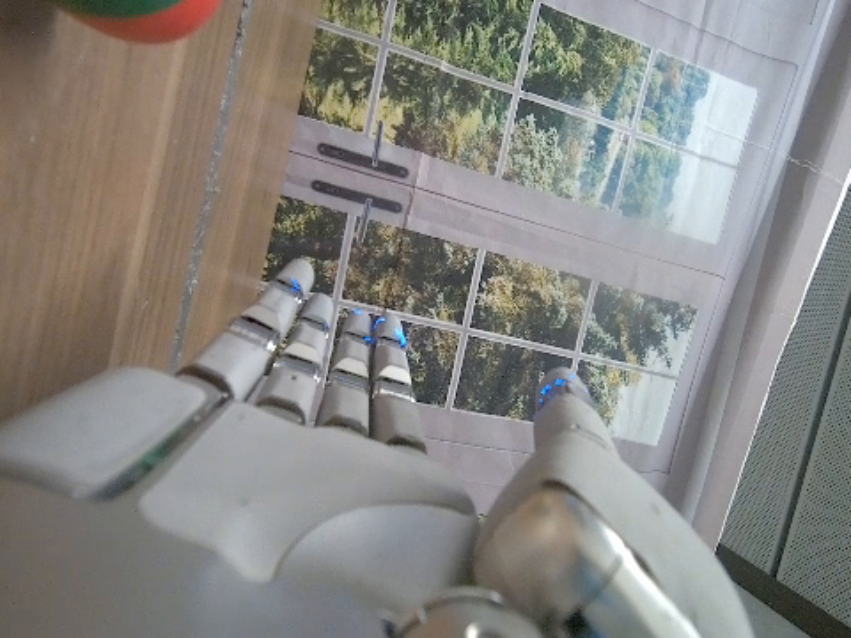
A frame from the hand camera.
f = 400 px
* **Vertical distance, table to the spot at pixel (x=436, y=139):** 7 inches
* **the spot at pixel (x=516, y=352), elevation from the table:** 15 inches
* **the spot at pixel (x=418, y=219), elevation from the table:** 7 inches
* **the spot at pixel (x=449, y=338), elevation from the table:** 11 inches
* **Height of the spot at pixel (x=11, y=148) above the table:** 0 inches
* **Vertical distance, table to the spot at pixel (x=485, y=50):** 9 inches
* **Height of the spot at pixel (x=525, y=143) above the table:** 12 inches
